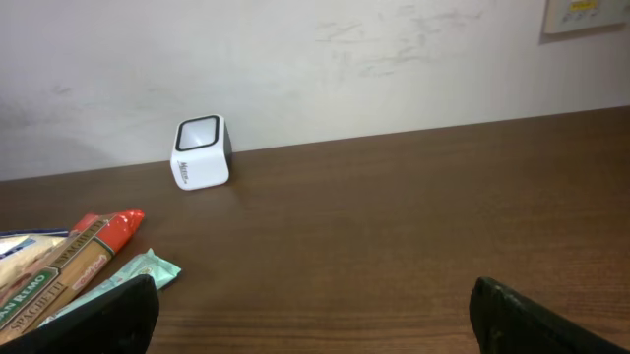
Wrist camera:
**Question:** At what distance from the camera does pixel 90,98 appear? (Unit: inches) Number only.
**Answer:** 24.8

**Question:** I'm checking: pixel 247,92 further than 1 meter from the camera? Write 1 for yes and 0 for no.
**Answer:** 0

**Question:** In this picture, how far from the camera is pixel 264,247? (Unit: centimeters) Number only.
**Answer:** 38.7

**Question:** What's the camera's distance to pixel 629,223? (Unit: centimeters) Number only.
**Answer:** 32.4

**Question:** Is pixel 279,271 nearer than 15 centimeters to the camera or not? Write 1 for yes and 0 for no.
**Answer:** 0

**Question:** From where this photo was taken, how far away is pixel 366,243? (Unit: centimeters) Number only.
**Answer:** 36.2

